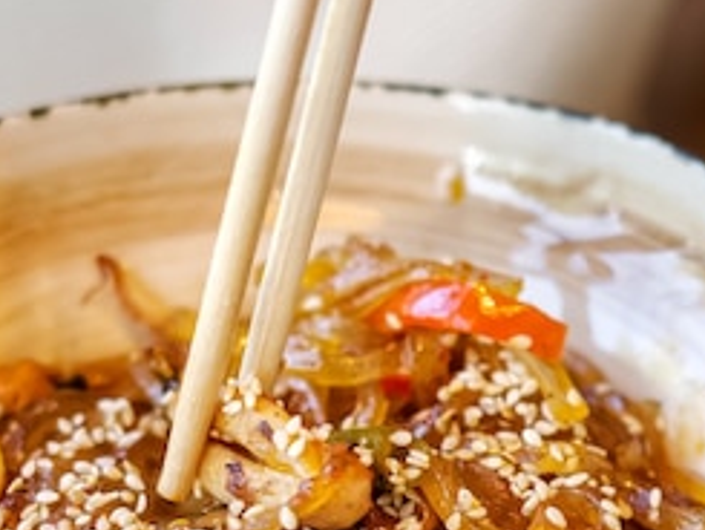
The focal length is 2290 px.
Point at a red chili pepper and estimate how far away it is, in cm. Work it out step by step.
Pixel: (470, 315)
Endpoints: (384, 301), (565, 332)
Apparent span = √((565 − 384)² + (332 − 301)²) = 184 px
True span ≈ 2.6 cm
Distance from the camera = focal length × true span ÷ apparent span = 2290 × 2.6 ÷ 184 = 32.4 cm
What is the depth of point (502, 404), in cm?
31.4
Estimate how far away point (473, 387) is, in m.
0.32
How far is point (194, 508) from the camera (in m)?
0.30
